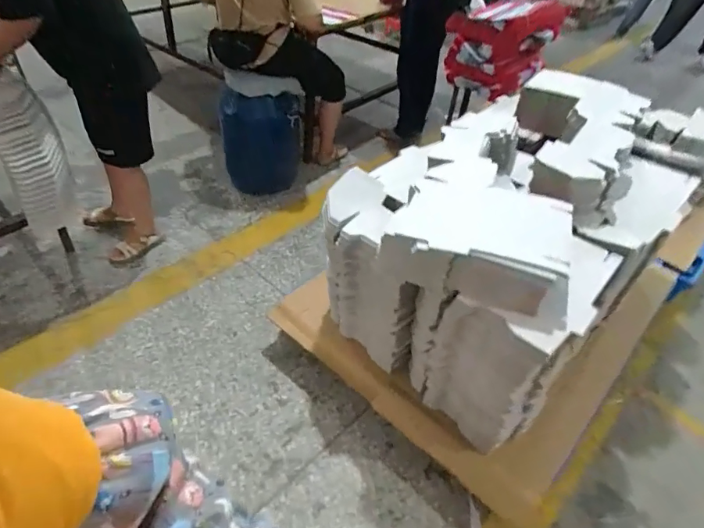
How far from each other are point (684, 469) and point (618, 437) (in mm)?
183

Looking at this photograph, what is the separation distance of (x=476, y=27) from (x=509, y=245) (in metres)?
1.272

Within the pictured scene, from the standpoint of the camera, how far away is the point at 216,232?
2017mm

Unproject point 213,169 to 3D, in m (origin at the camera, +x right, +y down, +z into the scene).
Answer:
(-0.700, -0.475, 2.320)

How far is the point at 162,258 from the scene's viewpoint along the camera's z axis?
1839 mm

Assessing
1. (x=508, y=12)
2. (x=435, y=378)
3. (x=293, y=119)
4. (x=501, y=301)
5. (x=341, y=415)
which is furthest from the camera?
(x=293, y=119)

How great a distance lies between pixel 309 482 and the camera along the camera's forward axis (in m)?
1.300

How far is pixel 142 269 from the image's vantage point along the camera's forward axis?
1793 mm

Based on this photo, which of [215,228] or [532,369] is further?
[215,228]

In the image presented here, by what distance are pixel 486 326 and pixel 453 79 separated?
4.467 feet

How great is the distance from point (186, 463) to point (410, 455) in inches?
44.22

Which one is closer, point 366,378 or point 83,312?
point 366,378

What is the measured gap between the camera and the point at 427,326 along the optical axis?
3.989 feet

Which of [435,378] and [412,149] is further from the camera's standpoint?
[412,149]

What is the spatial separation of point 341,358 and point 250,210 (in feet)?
3.030

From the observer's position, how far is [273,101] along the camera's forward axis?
83.01 inches

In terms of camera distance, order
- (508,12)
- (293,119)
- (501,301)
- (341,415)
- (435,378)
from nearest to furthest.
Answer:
(501,301)
(435,378)
(341,415)
(508,12)
(293,119)

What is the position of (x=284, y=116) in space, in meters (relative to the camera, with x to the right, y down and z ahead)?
(-0.327, -0.709, 2.232)

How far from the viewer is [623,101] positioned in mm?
1393

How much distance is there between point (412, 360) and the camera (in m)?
1.338

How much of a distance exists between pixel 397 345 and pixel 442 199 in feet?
1.447

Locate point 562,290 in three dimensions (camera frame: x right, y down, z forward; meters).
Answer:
(0.431, 0.054, 0.986)

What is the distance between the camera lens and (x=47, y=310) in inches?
62.99
